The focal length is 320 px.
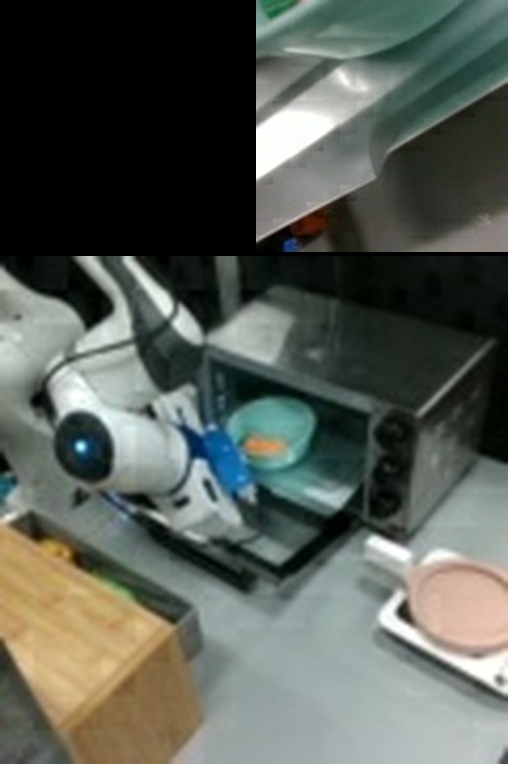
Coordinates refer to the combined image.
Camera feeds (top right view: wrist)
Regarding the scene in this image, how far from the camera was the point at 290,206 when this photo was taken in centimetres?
11.1

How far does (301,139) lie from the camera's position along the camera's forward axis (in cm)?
11.7

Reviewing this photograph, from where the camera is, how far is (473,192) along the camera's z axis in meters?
0.15

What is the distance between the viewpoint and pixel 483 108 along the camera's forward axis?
0.504 feet

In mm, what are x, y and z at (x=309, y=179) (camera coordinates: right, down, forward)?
(-29, 15, 111)

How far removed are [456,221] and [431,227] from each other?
1.4 centimetres

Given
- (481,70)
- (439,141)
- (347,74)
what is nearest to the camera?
(481,70)

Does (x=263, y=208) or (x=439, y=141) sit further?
(x=439, y=141)

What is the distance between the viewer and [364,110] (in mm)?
105

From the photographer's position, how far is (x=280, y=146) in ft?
0.40

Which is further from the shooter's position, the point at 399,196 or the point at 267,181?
the point at 399,196

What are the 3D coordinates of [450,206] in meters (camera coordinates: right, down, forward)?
(0.029, 0.035, 0.157)

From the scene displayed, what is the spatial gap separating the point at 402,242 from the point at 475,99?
0.11 meters

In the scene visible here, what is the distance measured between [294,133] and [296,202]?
26 millimetres

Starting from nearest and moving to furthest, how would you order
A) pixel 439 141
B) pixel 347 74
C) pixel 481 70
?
1. pixel 481 70
2. pixel 347 74
3. pixel 439 141

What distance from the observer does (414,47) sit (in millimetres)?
98

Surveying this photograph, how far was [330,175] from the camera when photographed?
0.348 feet

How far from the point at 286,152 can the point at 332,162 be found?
0.02 metres

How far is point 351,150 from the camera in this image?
105 millimetres

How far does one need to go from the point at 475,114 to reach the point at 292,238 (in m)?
0.13

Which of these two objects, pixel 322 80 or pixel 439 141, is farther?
pixel 439 141

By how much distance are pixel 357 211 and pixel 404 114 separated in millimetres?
104

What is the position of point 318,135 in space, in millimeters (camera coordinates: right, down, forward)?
(-26, 0, 114)
